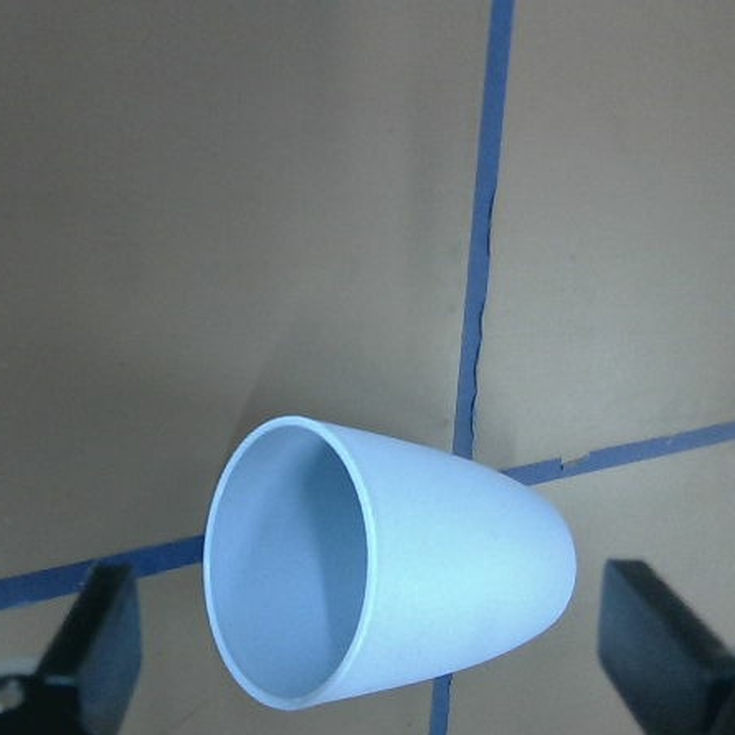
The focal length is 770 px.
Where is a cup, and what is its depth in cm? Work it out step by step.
Pixel: (433, 578)
Edge pixels: (357, 430), (413, 682)
Size in pixels = √((413 - 357)² + (682 - 430)²) = 258 px
True size ≈ 6.4 cm
Distance = focal length · true size / size in pixels = 770 · 6.4 / 258 = 19.1 cm
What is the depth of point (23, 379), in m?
0.195
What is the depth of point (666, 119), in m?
0.286
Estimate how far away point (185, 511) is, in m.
0.228
